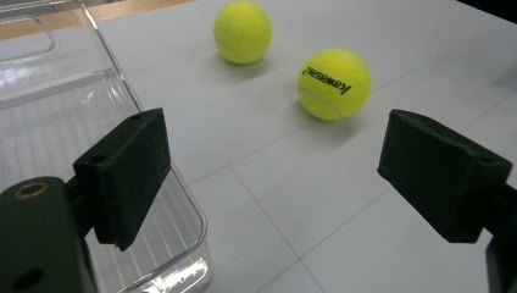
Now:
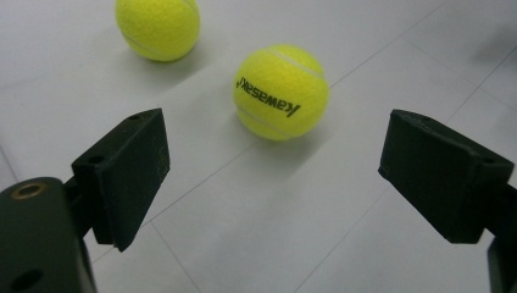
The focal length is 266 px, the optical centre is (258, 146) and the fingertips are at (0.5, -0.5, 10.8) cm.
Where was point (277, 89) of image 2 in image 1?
[335, 73]
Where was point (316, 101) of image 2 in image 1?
[362, 86]
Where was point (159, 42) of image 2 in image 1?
[243, 46]
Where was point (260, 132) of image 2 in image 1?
[316, 111]
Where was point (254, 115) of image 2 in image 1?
[315, 93]
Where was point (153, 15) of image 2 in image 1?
[243, 26]
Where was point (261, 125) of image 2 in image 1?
[319, 102]
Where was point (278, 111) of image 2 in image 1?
[334, 89]
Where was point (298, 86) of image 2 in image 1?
[350, 71]
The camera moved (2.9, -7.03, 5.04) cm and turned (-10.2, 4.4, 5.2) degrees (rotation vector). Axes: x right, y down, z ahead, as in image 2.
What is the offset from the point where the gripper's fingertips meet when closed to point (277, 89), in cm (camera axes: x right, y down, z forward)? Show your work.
In image 1: (335, 73)
Lens distortion: small
With the camera's turn undone = (335, 73) rotated by (10.2, -4.4, -5.2) degrees = (308, 15)
Parallax in y = 15 - 89 = -74 px
Pixels from centre = 15 - 146 = -131 px
Depth = (focal length * move down - pixels from centre * move ahead) / parallax = (266 * (-7.03) - (-131) * 5.04) / (-74) = (-1869.98 - (-660.24)) / (-74) = -1209.74 / (-74) = 16.3 cm
Right of the camera = (x - centre x) * depth / focal length = (277 - 258) * 16.3 / 266 = 1.2 cm
Down from the camera = (y - centre y) * depth / focal length = (89 - 146) * 16.3 / 266 = -3.5 cm
From the fingertips = (right, down, depth) - fingertips = (1.2, -3.5, 16.3) - (0.5, -0.5, 10.8) = (0.7, -3.0, 5.5) cm
Would the fingertips close on that exact spot? no
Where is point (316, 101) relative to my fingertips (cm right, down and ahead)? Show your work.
In image 1: (362, 86)
Lens distortion: small
With the camera's turn undone = (362, 86) rotated by (10.2, -4.4, -5.2) degrees = (336, 27)
Parallax in y = 27 - 101 = -74 px
Pixels from centre = 27 - 146 = -119 px
Depth = (focal length * move down - pixels from centre * move ahead) / parallax = (266 * (-7.03) - (-119) * 5.04) / (-74) = (-1869.98 - (-599.76)) / (-74) = -1270.22 / (-74) = 17.2 cm
Right of the camera = (x - centre x) * depth / focal length = (316 - 258) * 17.2 / 266 = 3.8 cm
Down from the camera = (y - centre y) * depth / focal length = (101 - 146) * 17.2 / 266 = -2.9 cm
From the fingertips = (right, down, depth) - fingertips = (3.8, -2.9, 17.2) - (0.5, -0.5, 10.8) = (3.3, -2.4, 6.4) cm
Would the fingertips close on that exact spot? no
